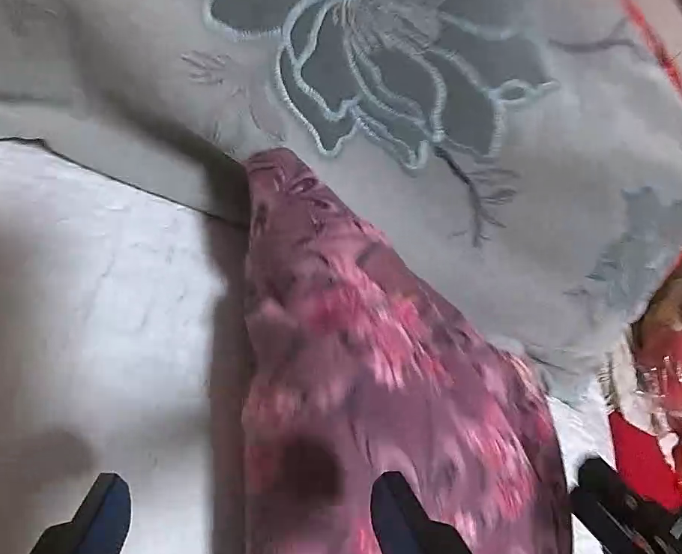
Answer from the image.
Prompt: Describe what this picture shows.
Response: A pinkish-purple floral fabric item with a pointed corner lies beside a grey fabric item with a flower design, on a whitish surface, with dark gripper tips along the bottom edge.

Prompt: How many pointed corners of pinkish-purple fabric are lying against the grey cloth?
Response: Just one

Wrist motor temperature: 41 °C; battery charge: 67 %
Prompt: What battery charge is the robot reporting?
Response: The robot's battery charge is 67 %.

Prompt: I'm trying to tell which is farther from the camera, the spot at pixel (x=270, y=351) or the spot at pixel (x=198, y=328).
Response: spot at pixel (x=198, y=328)

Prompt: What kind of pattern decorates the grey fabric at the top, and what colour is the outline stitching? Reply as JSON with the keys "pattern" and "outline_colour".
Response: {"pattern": "floral", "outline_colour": "pale blue"}

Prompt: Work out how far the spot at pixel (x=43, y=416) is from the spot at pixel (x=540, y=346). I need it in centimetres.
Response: 33.8

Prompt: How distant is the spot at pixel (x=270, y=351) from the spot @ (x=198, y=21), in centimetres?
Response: 13.3

